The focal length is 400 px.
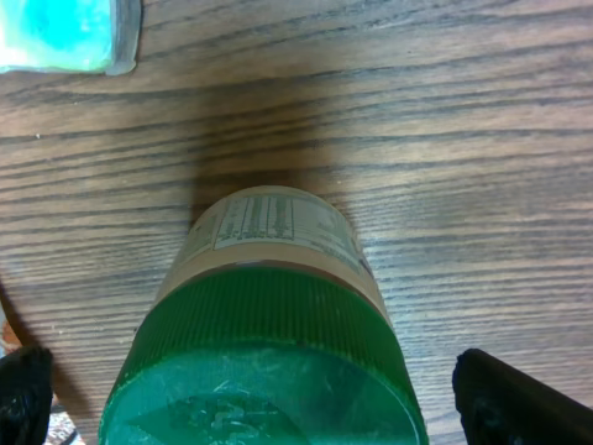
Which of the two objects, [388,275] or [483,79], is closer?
[483,79]

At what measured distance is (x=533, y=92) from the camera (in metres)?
0.135

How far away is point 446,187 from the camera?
0.146 meters

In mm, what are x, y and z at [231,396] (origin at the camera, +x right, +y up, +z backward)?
(-11, -29, -67)

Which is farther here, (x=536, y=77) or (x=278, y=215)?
(x=536, y=77)

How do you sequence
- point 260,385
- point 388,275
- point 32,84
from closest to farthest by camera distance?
point 260,385 → point 32,84 → point 388,275

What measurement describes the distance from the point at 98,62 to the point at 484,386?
11.9 cm

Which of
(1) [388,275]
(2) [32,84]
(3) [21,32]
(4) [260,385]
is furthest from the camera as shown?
(1) [388,275]

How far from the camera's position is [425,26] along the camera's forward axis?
0.126m

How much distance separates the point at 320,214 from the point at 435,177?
4.9cm

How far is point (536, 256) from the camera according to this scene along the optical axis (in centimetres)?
15.8

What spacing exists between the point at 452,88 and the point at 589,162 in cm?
5.6

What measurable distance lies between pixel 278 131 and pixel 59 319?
12.3 cm

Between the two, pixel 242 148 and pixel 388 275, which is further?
pixel 388 275

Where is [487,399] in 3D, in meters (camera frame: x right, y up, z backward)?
(0.039, -0.037, -0.086)

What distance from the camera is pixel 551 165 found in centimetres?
14.4

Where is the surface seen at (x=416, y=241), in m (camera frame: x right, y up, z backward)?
(0.045, -0.007, -0.154)

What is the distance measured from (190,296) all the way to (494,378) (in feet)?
0.208

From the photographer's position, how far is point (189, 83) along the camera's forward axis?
12.9 centimetres

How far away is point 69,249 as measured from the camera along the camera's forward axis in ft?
0.495

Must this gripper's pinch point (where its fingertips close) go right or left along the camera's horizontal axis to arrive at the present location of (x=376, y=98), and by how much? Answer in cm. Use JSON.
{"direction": "right", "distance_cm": 3.4}

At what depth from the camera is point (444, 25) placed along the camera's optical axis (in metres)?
0.126

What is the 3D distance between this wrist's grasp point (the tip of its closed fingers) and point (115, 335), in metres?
0.102

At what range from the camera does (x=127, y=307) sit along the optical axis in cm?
16.2

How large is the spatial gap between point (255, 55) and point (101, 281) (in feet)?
0.348

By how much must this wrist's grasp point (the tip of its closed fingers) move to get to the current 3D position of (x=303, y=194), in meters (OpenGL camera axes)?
(0.010, 0.044, -0.040)

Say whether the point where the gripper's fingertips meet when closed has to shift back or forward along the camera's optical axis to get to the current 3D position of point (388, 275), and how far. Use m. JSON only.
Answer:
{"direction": "forward", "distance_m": 0.065}
